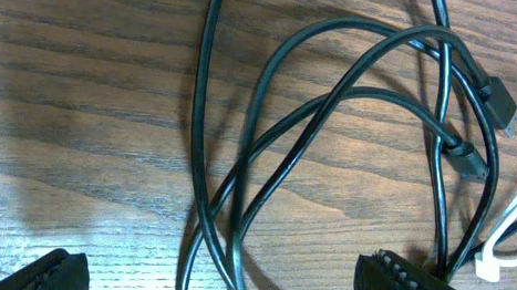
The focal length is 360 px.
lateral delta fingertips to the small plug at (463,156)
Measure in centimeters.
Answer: 11.8 cm to the right.
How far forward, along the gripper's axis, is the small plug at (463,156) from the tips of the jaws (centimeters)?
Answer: 8.5 cm.
